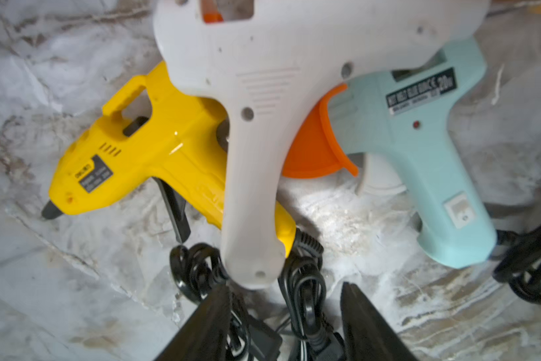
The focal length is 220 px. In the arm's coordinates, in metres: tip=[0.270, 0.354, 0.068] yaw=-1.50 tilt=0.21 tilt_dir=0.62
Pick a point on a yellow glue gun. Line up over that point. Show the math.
Yellow glue gun: at (138, 150)
Where the gripper would land: (294, 249)
Offset right in the image: about -0.072 m
Offset up in the image: about 0.054 m
Image right, in the arm's axes = (cos(yaw), sin(yaw)) = (cos(-1.50), sin(-1.50)) = (0.071, -0.997)
Image up, in the arm's axes = (-sin(yaw), cos(yaw)) = (0.997, 0.071)
Move = offset right * image right + offset up * image up = -0.072 * (0.071, -0.997) + 0.054 * (0.997, 0.071) = (0.049, 0.076) m
Goal = tip + move = (0.270, 0.354) + (0.049, 0.076) = (0.319, 0.430) m
Length of the move = sqrt(0.049^2 + 0.076^2) = 0.090 m
Lined up already (within 0.02 m)? 0.090 >= 0.02, so no
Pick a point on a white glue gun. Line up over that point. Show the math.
White glue gun: at (275, 57)
Where the gripper would land: (294, 249)
Offset right in the image: about -0.004 m
Offset up in the image: about 0.086 m
Image right, in the arm's axes = (cos(yaw), sin(yaw)) = (cos(-1.50), sin(-1.50)) = (0.071, -0.997)
Image up, in the arm's axes = (-sin(yaw), cos(yaw)) = (0.997, 0.071)
Move = offset right * image right + offset up * image up = -0.004 * (0.071, -0.997) + 0.086 * (0.997, 0.071) = (0.085, 0.010) m
Goal = tip + move = (0.270, 0.354) + (0.085, 0.010) = (0.355, 0.364) m
Length of the move = sqrt(0.085^2 + 0.010^2) = 0.086 m
Lined up already (within 0.02 m)? 0.086 >= 0.02, so no
